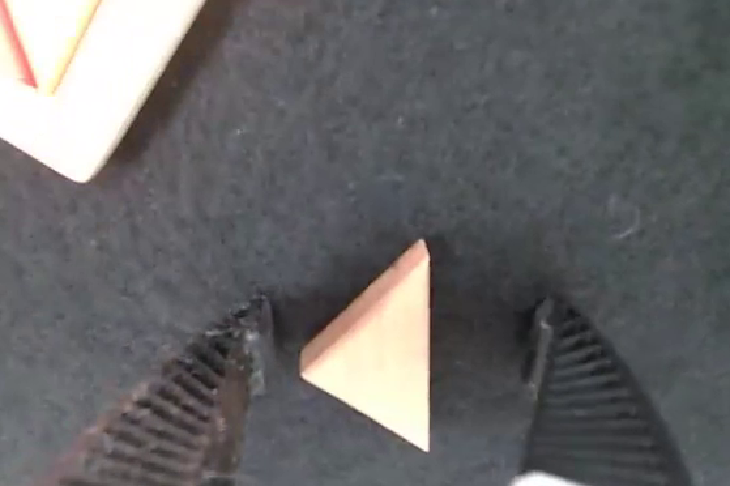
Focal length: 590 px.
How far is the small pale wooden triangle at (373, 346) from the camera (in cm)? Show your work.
Actual span ≈ 2.4 cm
Endpoints: (307, 346), (428, 346)
Span in the image = 428 - 307 = 121 px
Distance from the camera = focal length × actual span / span in the image = 590 × 2.4 / 121 = 11.7 cm
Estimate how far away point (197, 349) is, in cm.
10.5
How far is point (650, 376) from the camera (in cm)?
12.3
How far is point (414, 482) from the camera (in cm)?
14.1
